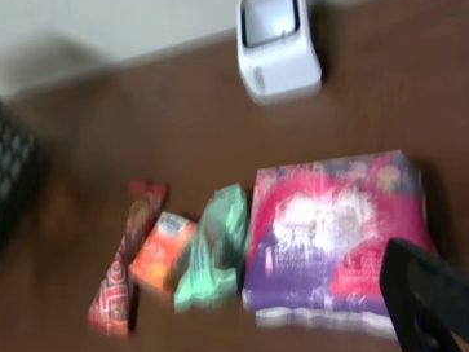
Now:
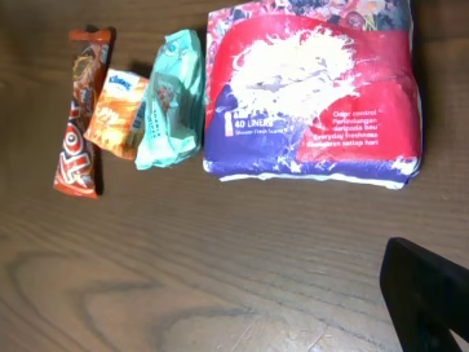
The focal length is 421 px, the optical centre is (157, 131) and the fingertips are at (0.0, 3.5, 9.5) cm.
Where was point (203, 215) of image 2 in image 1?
out of view
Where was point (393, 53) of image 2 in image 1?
[409, 209]
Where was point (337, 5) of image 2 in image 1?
[363, 171]
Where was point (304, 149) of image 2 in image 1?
[336, 281]
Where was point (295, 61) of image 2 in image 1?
[328, 208]
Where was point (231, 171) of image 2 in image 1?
[269, 302]
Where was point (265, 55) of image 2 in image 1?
[303, 203]
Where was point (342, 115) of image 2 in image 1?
[369, 253]
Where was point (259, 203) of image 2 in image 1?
[291, 348]
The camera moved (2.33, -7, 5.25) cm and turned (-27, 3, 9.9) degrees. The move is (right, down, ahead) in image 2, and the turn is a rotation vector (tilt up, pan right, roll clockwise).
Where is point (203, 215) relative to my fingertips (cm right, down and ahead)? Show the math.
In image 1: out of view, so can't triangulate
Depth ≈ 34.4 cm
Right of the camera = (x - centre x) * depth / focal length = (203 - 157) * 34.4 / 421 = 3.8 cm
Down from the camera = (y - centre y) * depth / focal length = (215 - 131) * 34.4 / 421 = 6.9 cm
Offset = (right, down, depth) - fingertips = (3.8, 6.9, 34.4) - (0.0, 3.5, 9.5) = (3.8, 3.4, 24.9) cm
If I closed now, would that point be between the fingertips? no
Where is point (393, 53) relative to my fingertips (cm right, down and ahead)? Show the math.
In image 1: (409, 209)
Lens distortion: small
Corrected for the turn = (409, 209) rotated by (27, -3, -9.9) degrees = (383, -37)
Disparity in y = -37 - 53 = -90 px
Pixels from centre = -37 - 131 = -168 px
Depth = (focal length * move down - pixels from centre * move ahead) / disparity = (421 * (-7) - (-168) * 5.25) / (-90) = (-2947 - (-882)) / (-90) = -2065 / (-90) = 22.9 cm
Right of the camera = (x - centre x) * depth / focal length = (393 - 157) * 22.9 / 421 = 12.8 cm
Down from the camera = (y - centre y) * depth / focal length = (53 - 131) * 22.9 / 421 = -4.2 cm
Offset = (right, down, depth) - fingertips = (12.8, -4.2, 22.9) - (0.0, 3.5, 9.5) = (12.8, -7.7, 13.4) cm
If I closed now, would that point be between the fingertips? no
